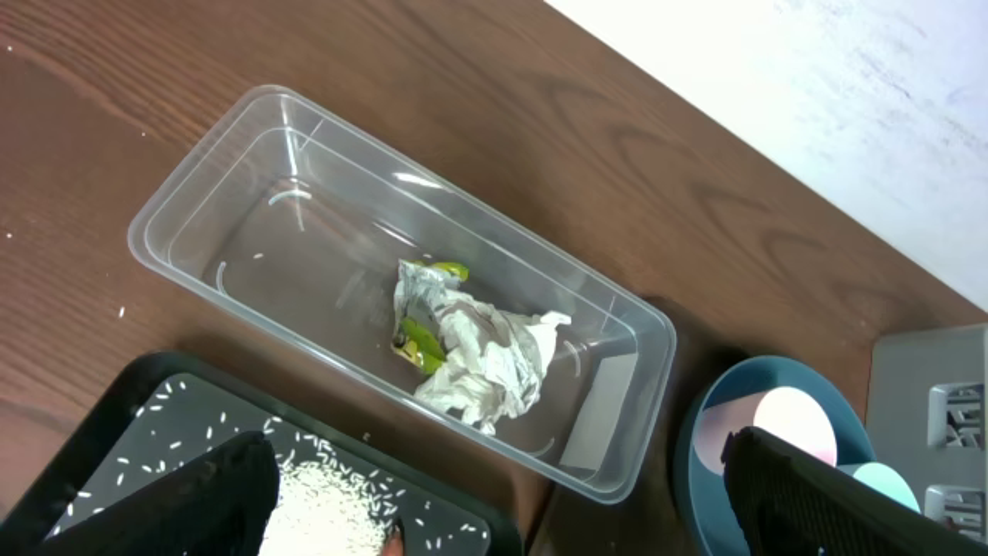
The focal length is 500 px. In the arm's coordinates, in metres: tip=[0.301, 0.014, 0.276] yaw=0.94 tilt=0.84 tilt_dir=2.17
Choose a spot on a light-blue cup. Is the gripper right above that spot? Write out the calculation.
Light-blue cup: at (769, 371)
Going straight down, the gripper lands at: (353, 448)
Offset right in the image ≈ 0.346 m
Offset up in the image ≈ 0.065 m
Image right, in the arm's axes = (cos(yaw), sin(yaw)) = (cos(0.94), sin(0.94)) = (0.590, 0.808)
Image up, in the arm's axes = (-sin(yaw), cos(yaw)) = (-0.808, 0.590)
Move = offset right · image right + offset up · image up = 0.346 · (0.590, 0.808) + 0.065 · (-0.808, 0.590) = (0.152, 0.318) m
Goal = tip + move = (0.301, 0.014) + (0.152, 0.318) = (0.453, 0.332) m
Length of the move = √(0.152² + 0.318²) = 0.352 m
Lined up (within 0.02 m)? 0.352 ≥ 0.02, so no
